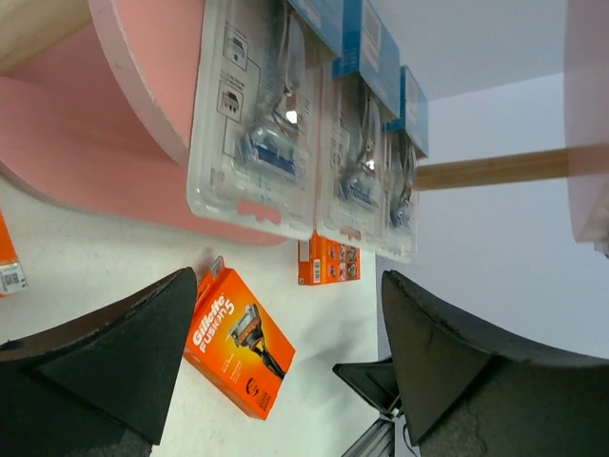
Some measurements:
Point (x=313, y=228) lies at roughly 9.6 inches from the camera.
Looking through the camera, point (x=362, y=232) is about 12.0 inches away.
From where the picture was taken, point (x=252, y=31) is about 7.6 inches away.
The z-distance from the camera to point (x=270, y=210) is 8.1 inches.
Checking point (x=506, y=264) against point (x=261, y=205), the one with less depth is point (x=261, y=205).
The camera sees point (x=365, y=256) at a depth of 31.3 inches.
